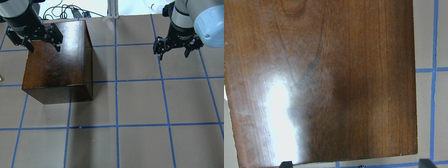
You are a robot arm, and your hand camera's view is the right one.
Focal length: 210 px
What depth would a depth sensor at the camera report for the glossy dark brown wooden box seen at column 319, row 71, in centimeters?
28.0 centimetres

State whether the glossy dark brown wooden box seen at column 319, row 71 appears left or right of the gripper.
Left

